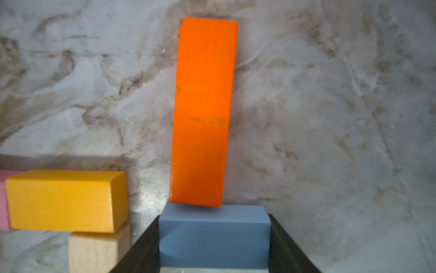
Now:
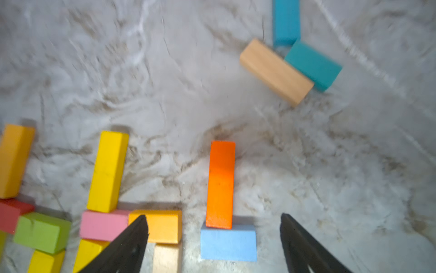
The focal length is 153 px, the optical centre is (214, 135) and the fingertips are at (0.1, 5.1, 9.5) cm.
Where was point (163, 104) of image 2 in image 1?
out of view
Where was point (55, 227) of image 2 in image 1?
out of view
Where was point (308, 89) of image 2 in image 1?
out of view
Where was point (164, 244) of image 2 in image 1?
[90, 233]
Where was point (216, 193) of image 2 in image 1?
[192, 137]
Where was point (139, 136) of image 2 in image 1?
[18, 14]
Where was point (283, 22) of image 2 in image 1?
out of view
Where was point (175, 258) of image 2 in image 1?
[111, 255]
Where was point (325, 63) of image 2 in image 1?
out of view
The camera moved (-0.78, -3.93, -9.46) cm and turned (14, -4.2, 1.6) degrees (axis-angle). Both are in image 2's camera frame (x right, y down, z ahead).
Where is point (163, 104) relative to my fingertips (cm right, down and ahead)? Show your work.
Same point in image 1: out of view, so can't triangulate
Depth ≈ 20.6 cm
Right of the camera ≈ -6.9 cm
Down from the camera ≈ -3.9 cm
Offset = (right, down, depth) - fingertips = (-6.9, -3.9, 20.6) - (0.1, 5.1, 9.5) = (-7.0, -9.0, 11.1) cm
If I closed now, would that point be between the fingertips? no
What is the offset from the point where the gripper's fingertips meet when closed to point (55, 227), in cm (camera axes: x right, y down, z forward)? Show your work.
Same point in image 1: out of view, so can't triangulate
Depth ≈ 18.5 cm
Right of the camera ≈ -19.3 cm
Down from the camera ≈ 10.4 cm
Offset = (right, down, depth) - fingertips = (-19.3, 10.4, 18.5) - (0.1, 5.1, 9.5) = (-19.4, 5.3, 9.0) cm
If I closed now, would that point be between the fingertips? no
